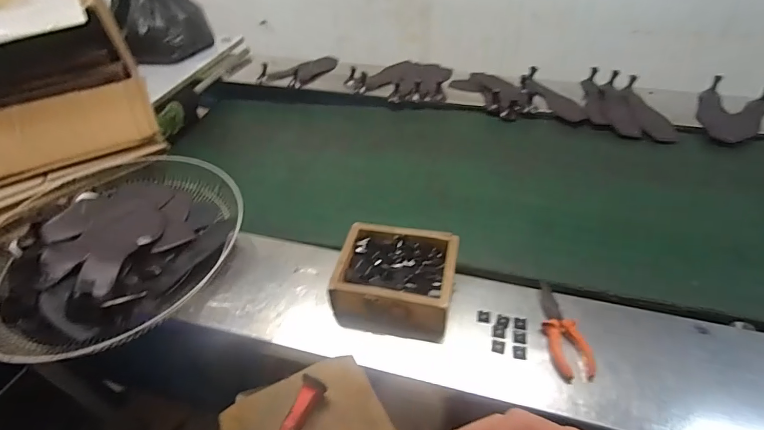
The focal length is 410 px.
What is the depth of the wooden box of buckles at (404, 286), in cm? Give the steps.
Opposite edges: (332, 272), (453, 290)
Real size parallel to the image plane ≈ 19.9 cm
Apparent size = √((453 − 332)² + (290 − 272)²) = 122 px
Distance = focal length × real size ÷ apparent size = 410 × 19.9 ÷ 122 = 66.9 cm
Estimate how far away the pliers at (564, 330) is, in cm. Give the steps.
Opposite edges: (541, 281), (591, 381)
Real size parallel to the image plane ≈ 16.6 cm
Apparent size = √((591 − 541)² + (381 − 281)²) = 112 px
Distance = focal length × real size ÷ apparent size = 410 × 16.6 ÷ 112 = 60.8 cm
